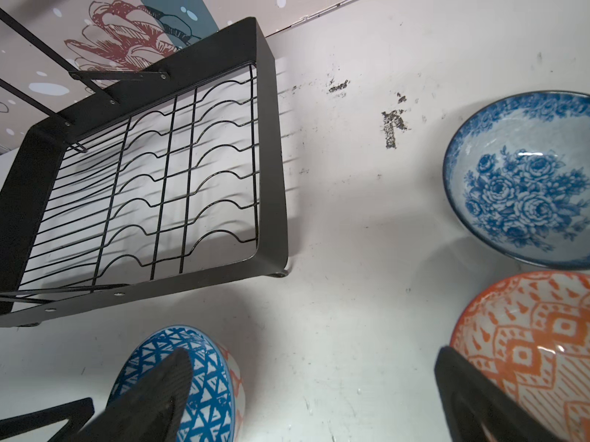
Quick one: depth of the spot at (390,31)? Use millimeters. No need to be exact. 303
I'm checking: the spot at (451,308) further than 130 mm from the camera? yep
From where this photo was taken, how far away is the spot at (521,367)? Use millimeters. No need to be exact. 153
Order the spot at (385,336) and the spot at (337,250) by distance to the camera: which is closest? spot at (385,336)
